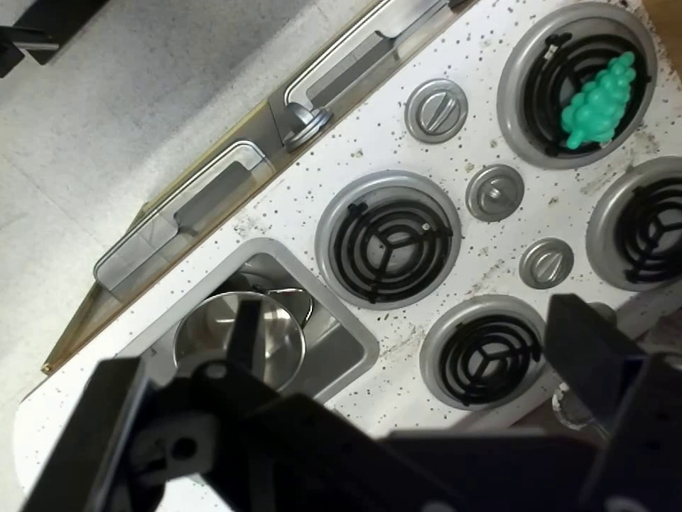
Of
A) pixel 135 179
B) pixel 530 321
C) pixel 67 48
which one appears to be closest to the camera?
pixel 530 321

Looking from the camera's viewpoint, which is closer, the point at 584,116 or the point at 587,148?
the point at 584,116

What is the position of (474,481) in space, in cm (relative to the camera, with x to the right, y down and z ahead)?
(2.1, 3.6, 8.5)

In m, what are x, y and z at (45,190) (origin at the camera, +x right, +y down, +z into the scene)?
(-0.544, -0.121, 0.937)

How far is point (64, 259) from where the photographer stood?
990 millimetres

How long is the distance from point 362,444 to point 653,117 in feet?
1.664

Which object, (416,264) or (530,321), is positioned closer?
(416,264)

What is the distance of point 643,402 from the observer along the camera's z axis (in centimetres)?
9.8

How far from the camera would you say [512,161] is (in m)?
0.477

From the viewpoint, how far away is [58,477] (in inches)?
3.20

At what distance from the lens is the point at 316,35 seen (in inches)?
36.17

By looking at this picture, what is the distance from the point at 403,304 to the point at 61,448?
42.7 cm

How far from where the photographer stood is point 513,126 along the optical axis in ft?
1.491

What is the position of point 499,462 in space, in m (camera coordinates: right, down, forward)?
(0.027, 0.035, 0.090)

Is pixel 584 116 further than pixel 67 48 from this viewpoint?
No

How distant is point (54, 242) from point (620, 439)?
1.070 metres

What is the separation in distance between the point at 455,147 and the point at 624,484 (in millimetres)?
414

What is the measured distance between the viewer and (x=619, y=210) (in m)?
0.503

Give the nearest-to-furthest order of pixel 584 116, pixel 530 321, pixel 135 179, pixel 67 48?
1. pixel 584 116
2. pixel 530 321
3. pixel 67 48
4. pixel 135 179

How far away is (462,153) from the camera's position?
1.531 feet

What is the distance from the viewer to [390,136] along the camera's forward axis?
45.0 centimetres

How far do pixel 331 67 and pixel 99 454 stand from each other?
51.9 centimetres

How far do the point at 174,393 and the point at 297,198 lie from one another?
354 mm
